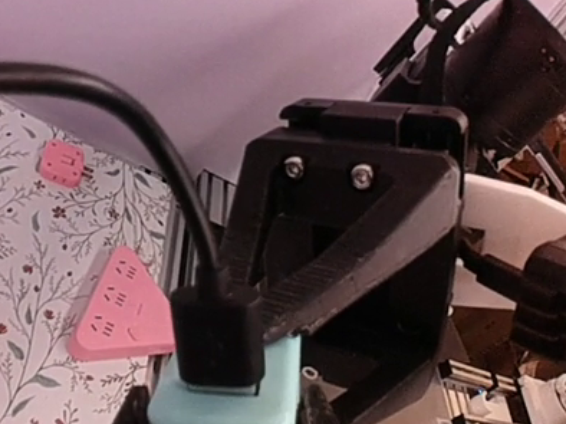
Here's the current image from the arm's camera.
Q1. From this photo, how wide is the plug @ [216, 329]?
A1. 0.6 in.

Q2. what depth is the plug @ [216, 329] at
(A) 1.8 in
(B) 3.0 in
A2. B

